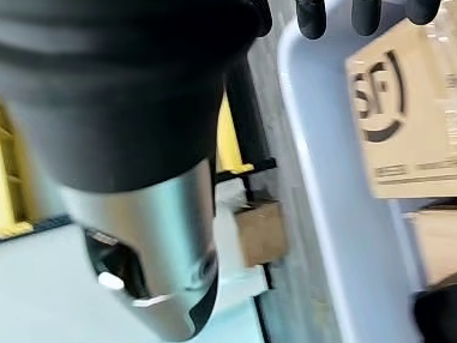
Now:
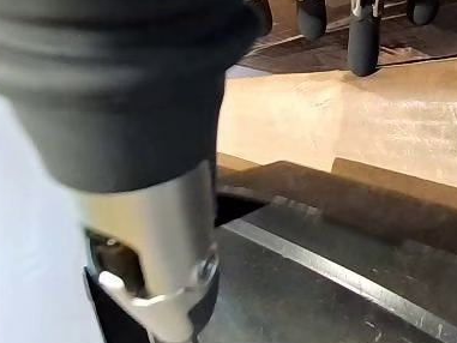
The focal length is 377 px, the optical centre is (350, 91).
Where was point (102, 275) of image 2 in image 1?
on the gripper
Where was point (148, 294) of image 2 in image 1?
on the gripper
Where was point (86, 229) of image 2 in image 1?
on the gripper
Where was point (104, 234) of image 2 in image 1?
on the gripper
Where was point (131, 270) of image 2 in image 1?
on the gripper
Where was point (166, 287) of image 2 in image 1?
on the gripper
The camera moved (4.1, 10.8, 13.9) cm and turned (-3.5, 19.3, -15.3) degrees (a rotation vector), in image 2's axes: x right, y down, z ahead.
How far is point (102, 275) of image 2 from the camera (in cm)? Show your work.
Match in image 1: it moves with the camera, so can't triangulate
Depth ≈ 6.9 cm
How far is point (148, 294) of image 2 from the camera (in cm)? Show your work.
Match in image 1: it moves with the camera, so can't triangulate
Depth ≈ 7.4 cm
